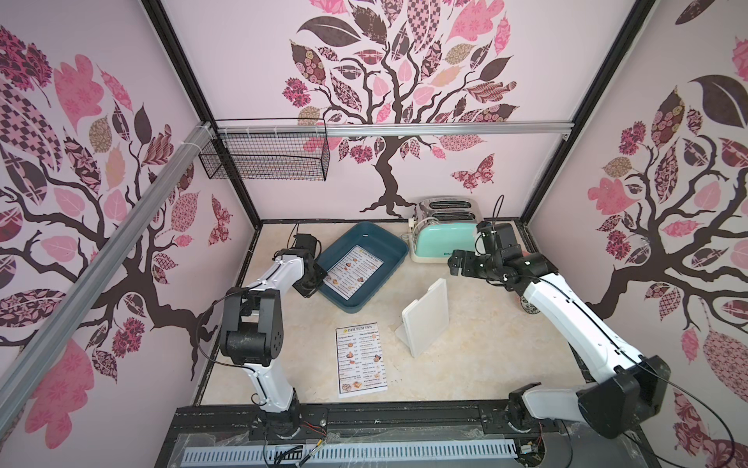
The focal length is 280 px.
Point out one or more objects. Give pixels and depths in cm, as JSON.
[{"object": "clear acrylic menu holder", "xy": [425, 319], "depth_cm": 75.5}, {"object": "old Dim Sum Inn menu", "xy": [360, 356], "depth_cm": 87.1}, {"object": "white slotted cable duct", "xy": [508, 447], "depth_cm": 71.9}, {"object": "black wire basket", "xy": [264, 151], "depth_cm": 96.7}]
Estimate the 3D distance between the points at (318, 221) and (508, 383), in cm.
93.4
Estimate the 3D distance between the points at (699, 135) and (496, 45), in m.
0.514
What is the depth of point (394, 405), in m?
0.790
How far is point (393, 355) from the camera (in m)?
0.870
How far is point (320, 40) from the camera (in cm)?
76.3
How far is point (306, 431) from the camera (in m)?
0.734
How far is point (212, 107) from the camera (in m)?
0.893
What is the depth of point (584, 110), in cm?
89.0
